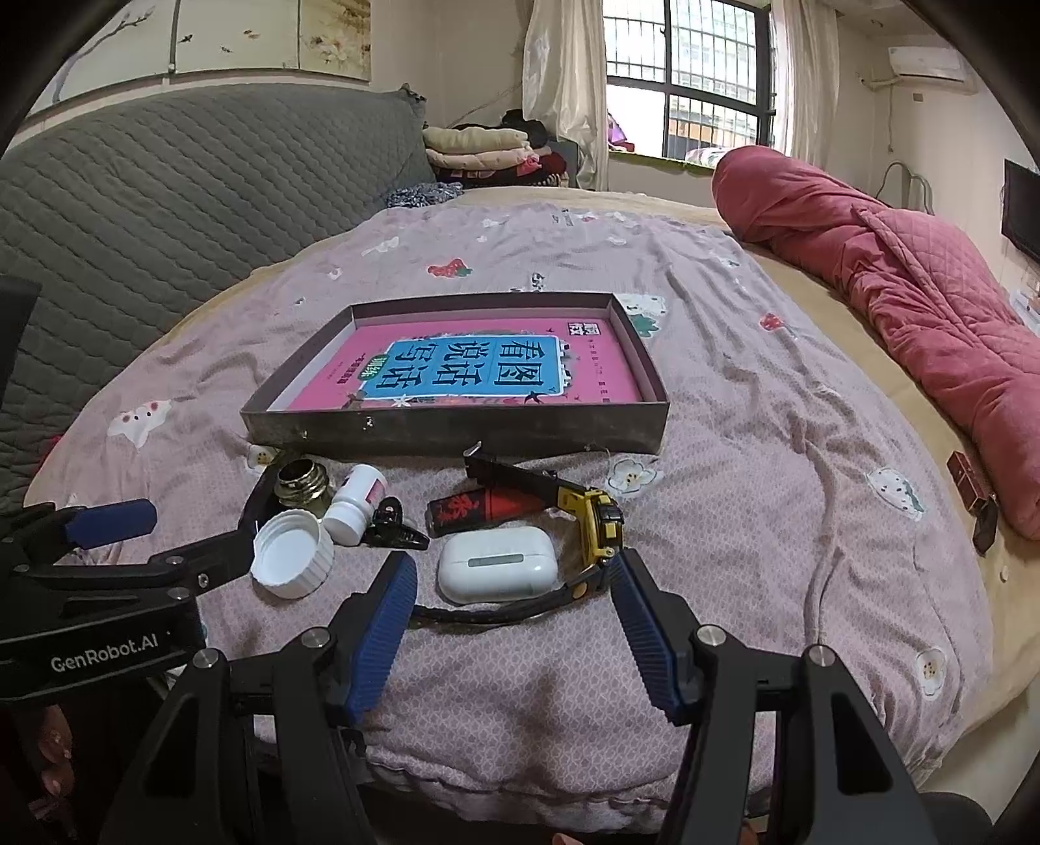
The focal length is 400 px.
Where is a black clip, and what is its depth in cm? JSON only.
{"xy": [394, 524], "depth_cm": 21.1}
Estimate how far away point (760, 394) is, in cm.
29.8
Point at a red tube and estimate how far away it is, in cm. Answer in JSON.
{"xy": [488, 509], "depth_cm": 22.8}
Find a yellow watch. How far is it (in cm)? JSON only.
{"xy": [595, 527], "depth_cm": 18.2}
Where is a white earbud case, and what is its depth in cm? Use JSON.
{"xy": [498, 564], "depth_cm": 18.7}
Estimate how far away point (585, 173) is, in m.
2.174
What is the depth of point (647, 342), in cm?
38.5
